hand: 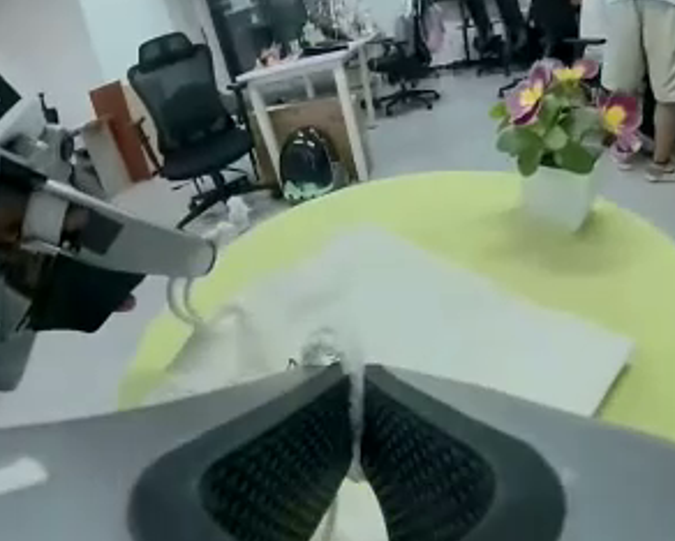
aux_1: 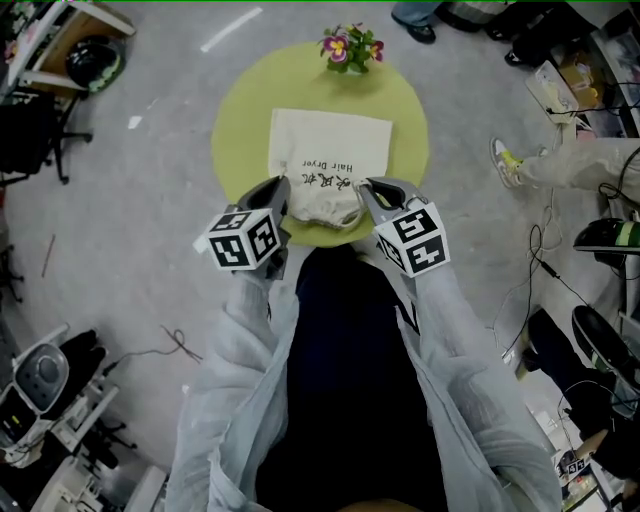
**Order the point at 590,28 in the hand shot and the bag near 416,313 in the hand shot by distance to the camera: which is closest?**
bag near 416,313 in the hand shot

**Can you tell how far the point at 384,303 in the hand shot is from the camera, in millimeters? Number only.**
278

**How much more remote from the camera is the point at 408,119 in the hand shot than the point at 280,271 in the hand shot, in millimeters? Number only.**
2436

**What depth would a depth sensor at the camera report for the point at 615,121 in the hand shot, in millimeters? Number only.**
202

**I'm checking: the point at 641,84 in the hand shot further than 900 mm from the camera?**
yep

